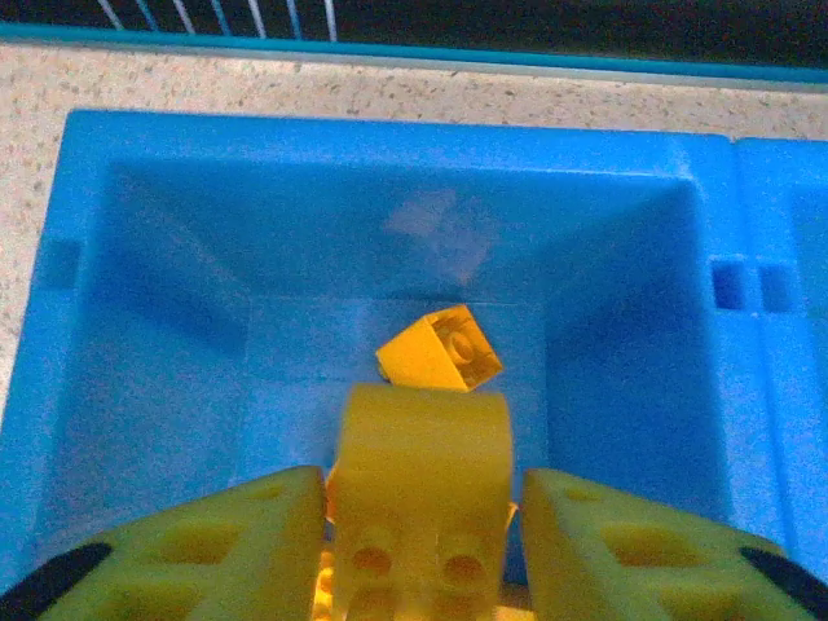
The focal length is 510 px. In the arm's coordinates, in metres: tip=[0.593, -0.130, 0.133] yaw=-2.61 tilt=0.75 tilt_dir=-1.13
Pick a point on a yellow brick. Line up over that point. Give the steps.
Yellow brick: pixel (421, 440)
Going straight down, the gripper lands at: (420, 494)
Error right in the picture ≈ 0.000 m
Error up in the picture ≈ 0.009 m
Picture right, in the arm's axes = (cos(yaw), sin(yaw)) = (cos(-2.61), sin(-2.61)) = (-0.862, -0.507)
Picture up, in the arm's axes = (-sin(yaw), cos(yaw)) = (0.507, -0.862)
Move = error right * picture right + error up * picture up = 0.000 * (-0.862, -0.507) + 0.009 * (0.507, -0.862) = (0.005, -0.008) m
New position = tip + move = (0.593, -0.130) + (0.005, -0.008) = (0.598, -0.138) m
Distance to move = sqrt(0.005^2 + (-0.008)^2) = 0.009 m
Lined up before the move (within 0.02 m)? 0.009 < 0.02, so yes
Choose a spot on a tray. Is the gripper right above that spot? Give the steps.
Tray: pixel (388, 168)
Going straight down, the gripper lands at: (420, 494)
Error right in the picture ≈ -0.007 m
Error up in the picture ≈ 0.068 m
Picture right, in the arm's axes = (cos(yaw), sin(yaw)) = (cos(-2.61), sin(-2.61)) = (-0.862, -0.507)
Picture up, in the arm's axes = (-sin(yaw), cos(yaw)) = (0.507, -0.862)
Move = error right * picture right + error up * picture up = -0.007 * (-0.862, -0.507) + 0.068 * (0.507, -0.862) = (0.041, -0.055) m
New position = tip + move = (0.593, -0.130) + (0.041, -0.055) = (0.634, -0.185) m
Distance to move = sqrt(0.041^2 + (-0.055)^2) = 0.069 m
Lined up (within 0.02 m)? 0.069 >= 0.02, so no
